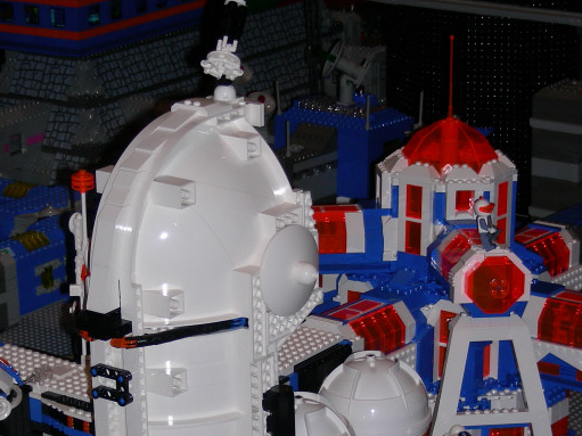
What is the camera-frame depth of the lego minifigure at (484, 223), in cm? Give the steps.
Edge pixels: (481, 196), (491, 249)
Actual size across the line of sight: about 4.3 cm
Size in the image = sqrt((491 - 481)^2 + (249 - 196)^2) = 54 px
Focal length: about 2080 px
Depth = focal length * actual size / size in the image = 2080 * 4.3 / 54 = 165.6 cm
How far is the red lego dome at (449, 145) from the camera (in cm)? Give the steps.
Edge pixels: (401, 152), (495, 151)
Actual size across the line of sight: about 8.3 cm
Size in the image = sqrt((495 - 401)^2 + (152 - 151)^2) = 94 px
Depth = focal length * actual size / size in the image = 2080 * 8.3 / 94 = 183.7 cm
